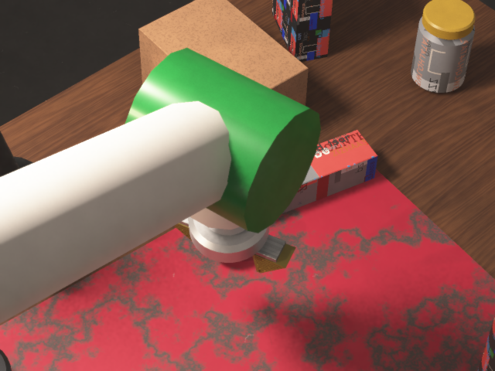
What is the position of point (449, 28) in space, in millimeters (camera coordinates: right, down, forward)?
(214, -167, 1252)

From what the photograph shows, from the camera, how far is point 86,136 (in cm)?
127.2

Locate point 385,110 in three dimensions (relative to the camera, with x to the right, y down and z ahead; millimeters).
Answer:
(152, -83, 1306)

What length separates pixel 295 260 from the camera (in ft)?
3.825

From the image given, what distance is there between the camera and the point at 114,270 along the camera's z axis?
3.784 ft

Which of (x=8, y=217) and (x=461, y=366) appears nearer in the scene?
(x=8, y=217)

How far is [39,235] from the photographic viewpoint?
68.3cm

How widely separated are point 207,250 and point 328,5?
420mm

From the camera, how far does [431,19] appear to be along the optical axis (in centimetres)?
126.0

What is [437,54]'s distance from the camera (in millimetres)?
1275

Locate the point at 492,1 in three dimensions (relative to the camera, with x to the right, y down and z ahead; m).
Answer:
(0.554, -0.415, 2.674)

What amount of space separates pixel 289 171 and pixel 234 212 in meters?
0.060

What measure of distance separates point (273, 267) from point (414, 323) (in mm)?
179

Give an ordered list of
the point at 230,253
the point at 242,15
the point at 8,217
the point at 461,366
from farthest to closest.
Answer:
the point at 242,15, the point at 461,366, the point at 230,253, the point at 8,217

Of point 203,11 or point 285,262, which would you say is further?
point 203,11

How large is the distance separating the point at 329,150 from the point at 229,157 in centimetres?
39.2

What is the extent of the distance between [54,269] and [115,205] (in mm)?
64

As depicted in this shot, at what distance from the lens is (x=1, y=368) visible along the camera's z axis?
103.9cm

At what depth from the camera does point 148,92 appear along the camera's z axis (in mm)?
863

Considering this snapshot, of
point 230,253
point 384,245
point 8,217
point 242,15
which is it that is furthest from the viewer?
point 242,15

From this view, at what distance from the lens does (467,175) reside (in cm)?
124.6

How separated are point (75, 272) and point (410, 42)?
0.756 m

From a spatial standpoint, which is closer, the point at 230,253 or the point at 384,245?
the point at 230,253
